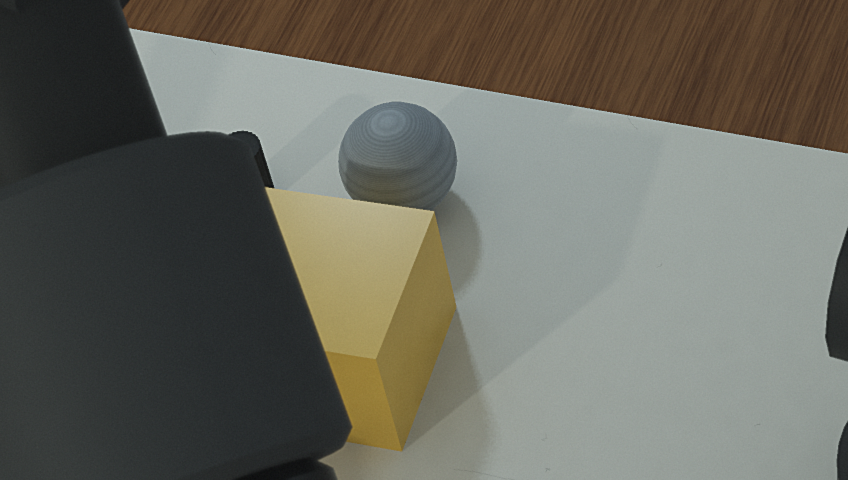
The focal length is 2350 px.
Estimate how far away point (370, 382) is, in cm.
76.2
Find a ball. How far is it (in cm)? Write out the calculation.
Pixel: (398, 157)
Edge pixels: (340, 145), (456, 162)
Size in pixels = sqrt((456 - 340)^2 + (162 - 145)^2) = 117 px
Actual size ≈ 4.2 cm
Distance from the camera = focal length * actual size / size in pixels = 2350 * 4.2 / 117 = 84.4 cm
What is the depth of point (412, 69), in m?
1.78
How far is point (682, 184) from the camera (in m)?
0.84
